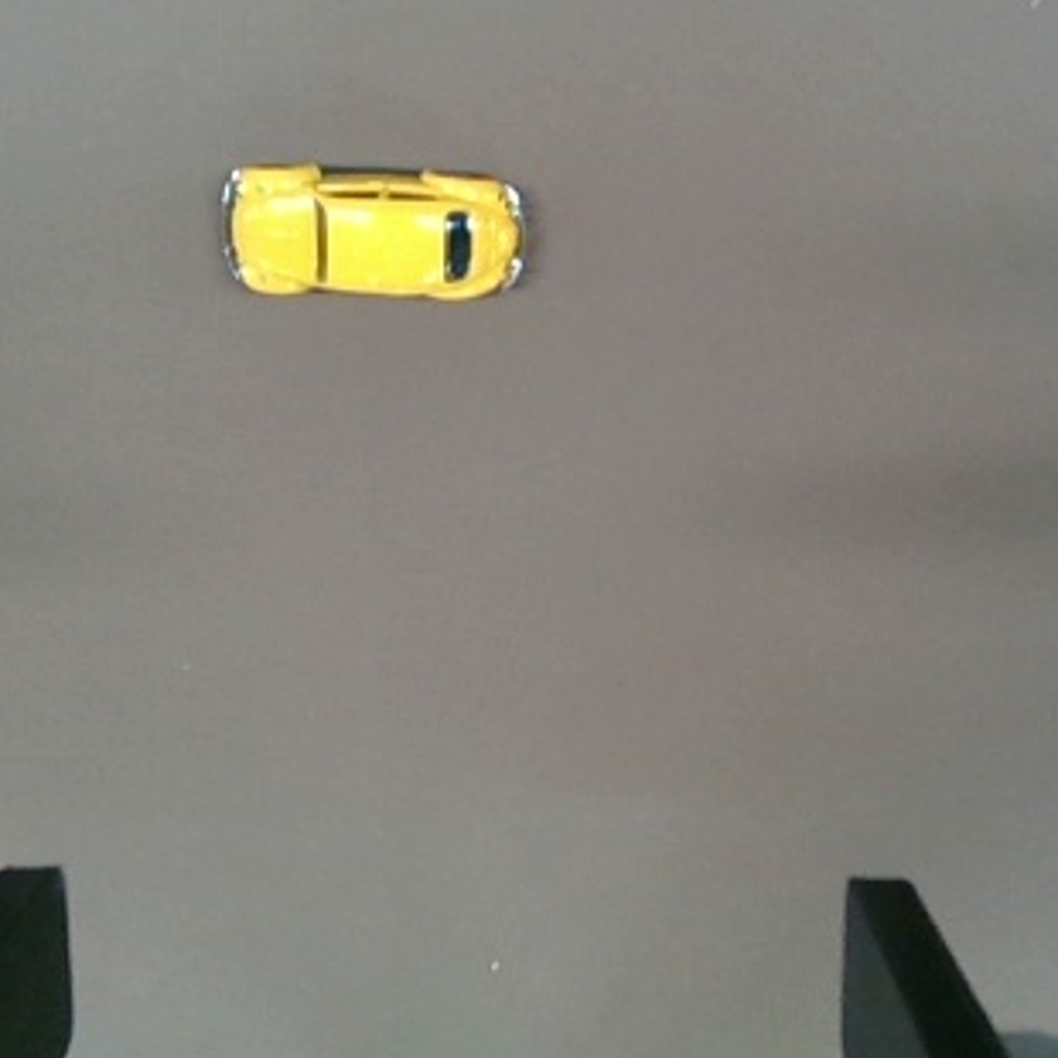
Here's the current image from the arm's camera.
Width across the car, please.
1. 3 in 2. 2 in
-> 2. 2 in
Roughly how long would you say the car is?
1. 2 in 2. 8 in 3. 1 in 4. 4 in
-> 4. 4 in
From the camera, how far is the car?
1. 19 in 2. 30 in 3. 50 in
-> 1. 19 in
